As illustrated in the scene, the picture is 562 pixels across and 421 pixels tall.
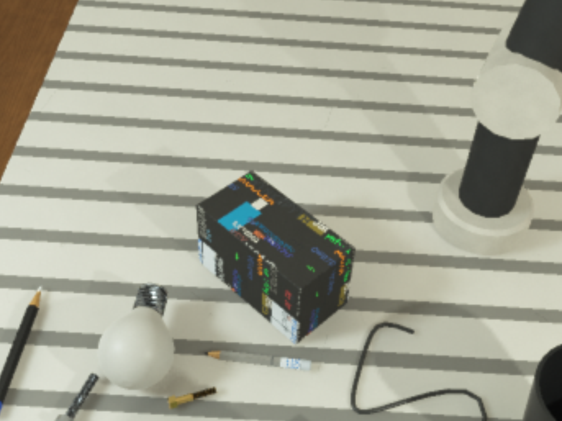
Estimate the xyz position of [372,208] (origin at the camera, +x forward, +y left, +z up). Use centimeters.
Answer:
(77.3, -9.1, 0.2)

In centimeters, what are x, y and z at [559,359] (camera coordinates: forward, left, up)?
(54.0, -19.5, -10.4)

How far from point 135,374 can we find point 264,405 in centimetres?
10.6

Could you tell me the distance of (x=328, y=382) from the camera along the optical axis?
63.5 centimetres

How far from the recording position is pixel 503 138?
0.655 meters

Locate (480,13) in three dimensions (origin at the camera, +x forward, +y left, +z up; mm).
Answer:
(1026, -263, 258)

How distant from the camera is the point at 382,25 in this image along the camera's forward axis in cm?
99.9

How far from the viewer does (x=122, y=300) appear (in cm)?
68.6

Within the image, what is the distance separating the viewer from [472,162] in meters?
0.698

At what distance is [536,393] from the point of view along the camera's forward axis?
50.6 cm

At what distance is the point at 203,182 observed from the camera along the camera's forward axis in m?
0.790

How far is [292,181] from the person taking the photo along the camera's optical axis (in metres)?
0.796

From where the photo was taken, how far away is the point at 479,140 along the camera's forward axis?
0.678 m
